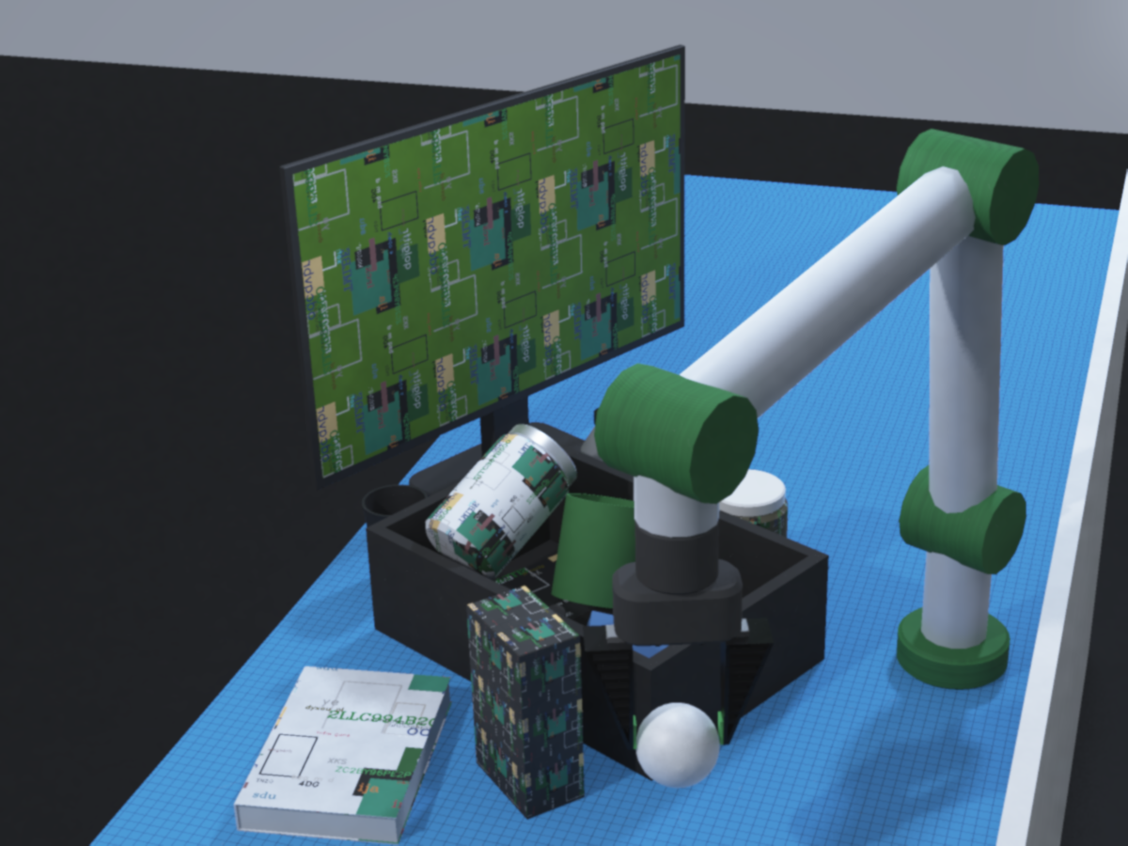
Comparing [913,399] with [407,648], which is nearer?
[407,648]

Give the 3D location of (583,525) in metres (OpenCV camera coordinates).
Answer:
(0.019, 0.101, 1.813)

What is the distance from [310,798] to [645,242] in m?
0.88

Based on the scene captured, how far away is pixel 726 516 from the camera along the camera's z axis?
1849mm

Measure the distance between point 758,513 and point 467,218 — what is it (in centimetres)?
45.5

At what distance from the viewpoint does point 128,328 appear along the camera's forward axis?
15.547 ft

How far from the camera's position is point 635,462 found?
1.34 metres

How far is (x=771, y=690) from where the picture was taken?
177.2cm

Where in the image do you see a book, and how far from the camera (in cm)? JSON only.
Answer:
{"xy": [346, 756], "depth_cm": 166.3}

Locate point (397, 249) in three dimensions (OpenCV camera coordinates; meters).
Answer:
(-0.175, -0.182, 1.938)

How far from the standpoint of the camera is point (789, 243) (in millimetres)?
2841

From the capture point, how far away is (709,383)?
1.35m

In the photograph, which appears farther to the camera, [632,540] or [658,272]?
[658,272]

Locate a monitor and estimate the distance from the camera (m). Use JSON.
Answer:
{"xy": [484, 262], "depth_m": 2.035}

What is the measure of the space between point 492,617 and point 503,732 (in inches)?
4.15

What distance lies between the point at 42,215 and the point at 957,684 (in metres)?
4.31

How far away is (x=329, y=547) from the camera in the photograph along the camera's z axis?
3.71 meters

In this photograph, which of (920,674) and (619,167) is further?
(619,167)

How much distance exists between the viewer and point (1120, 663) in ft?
10.74
